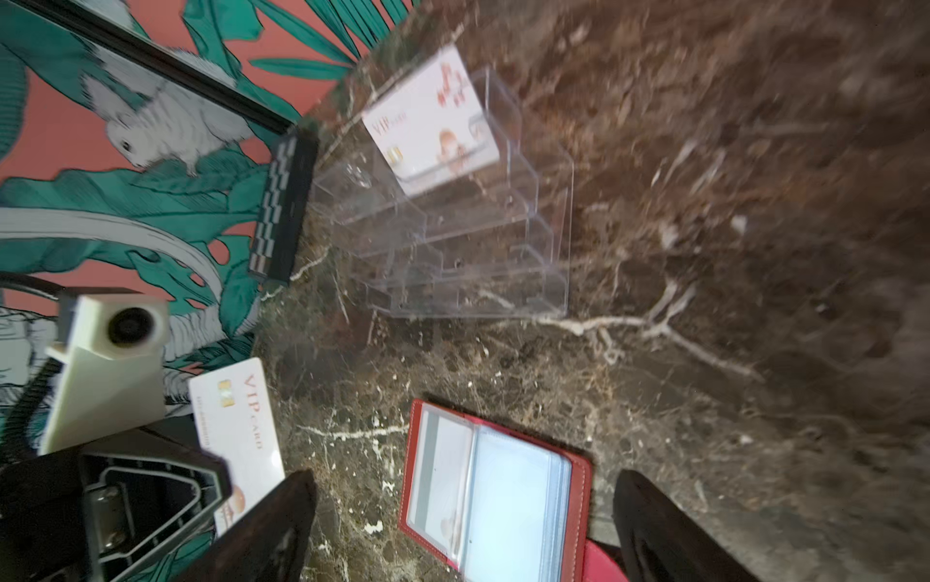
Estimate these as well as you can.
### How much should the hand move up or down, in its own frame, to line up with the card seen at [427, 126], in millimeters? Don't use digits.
up by eighty-seven millimetres

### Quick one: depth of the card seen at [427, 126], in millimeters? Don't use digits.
one hundred ninety-five millimetres

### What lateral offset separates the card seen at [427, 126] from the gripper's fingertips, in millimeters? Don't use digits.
left by twenty-one millimetres

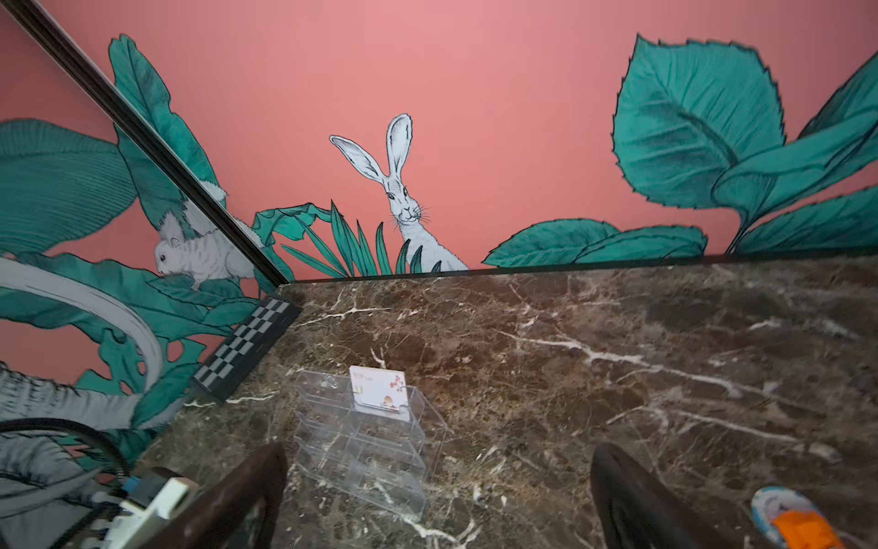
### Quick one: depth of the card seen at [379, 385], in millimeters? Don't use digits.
three hundred sixty-nine millimetres

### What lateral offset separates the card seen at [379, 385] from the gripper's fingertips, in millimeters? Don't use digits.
left by sixty-eight millimetres

